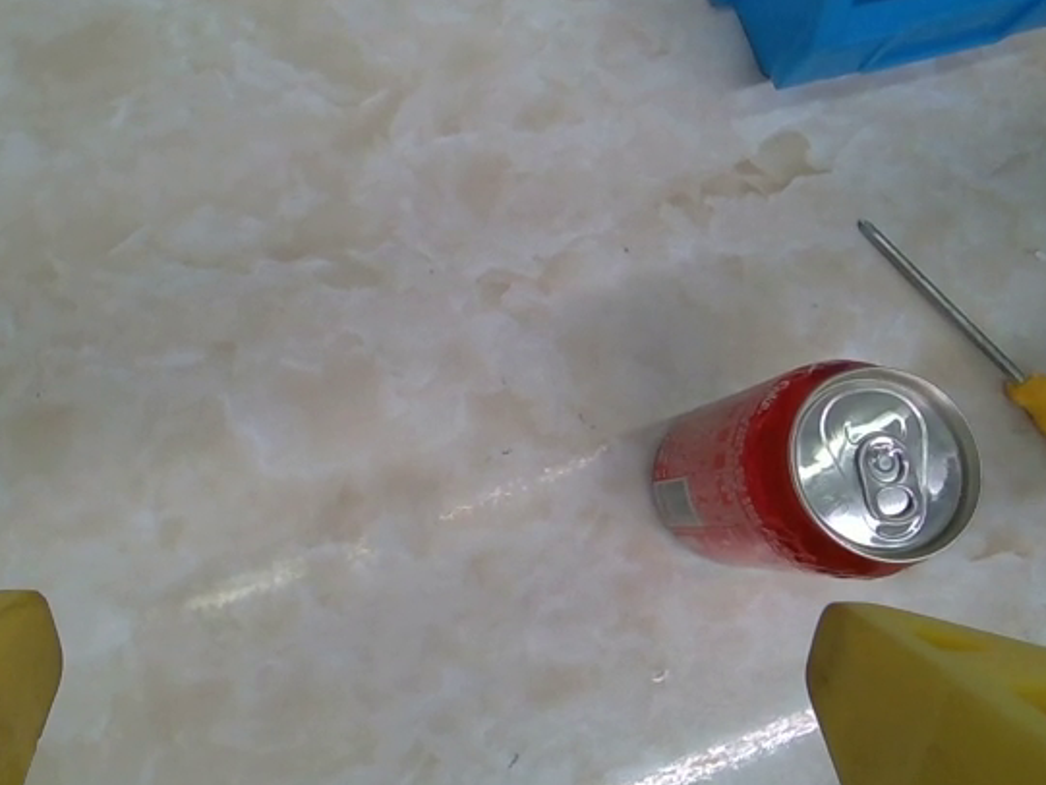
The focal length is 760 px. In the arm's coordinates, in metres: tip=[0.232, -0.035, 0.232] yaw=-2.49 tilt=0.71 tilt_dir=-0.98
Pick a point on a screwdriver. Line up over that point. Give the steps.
Screwdriver: at (940, 308)
Spot straight below the gripper: (406, 583)
Gap right in the image ≈ 0.239 m
Gap up in the image ≈ 0.119 m
Image right, in the arm's axes = (cos(yaw), sin(yaw)) = (cos(-2.49), sin(-2.49)) = (-0.795, -0.606)
Image up, in the arm's axes = (-sin(yaw), cos(yaw)) = (0.606, -0.795)
Move = gap right × image right + gap up × image up = 0.239 × (-0.795, -0.606) + 0.119 × (0.606, -0.795) = (-0.118, -0.239) m
Target = tip + move = (0.232, -0.035) + (-0.118, -0.239) = (0.114, -0.274) m
Length of the move = √((-0.118)² + (-0.239)²) = 0.267 m
Lined up to begin with (within 0.02 m)? 0.267 ≥ 0.02, so no
